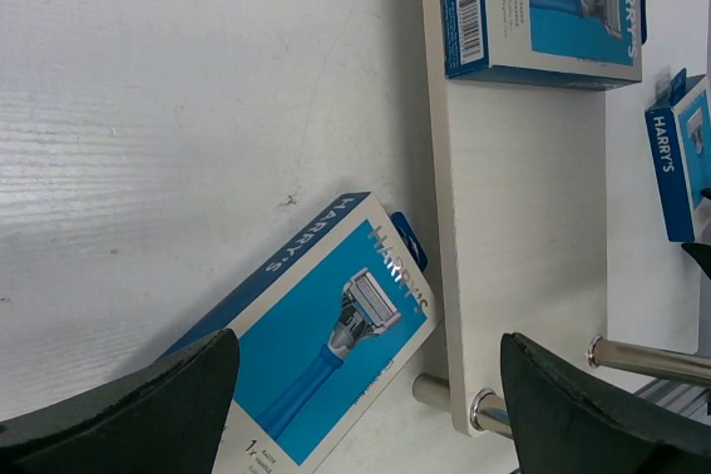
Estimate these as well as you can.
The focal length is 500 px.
My fingers vs the blue-and-white box at <335, 312>: how far apart, left to right?
2.8 centimetres left.
Say the depth of the blue-and-white box at <335, 312>.
30.4 centimetres.
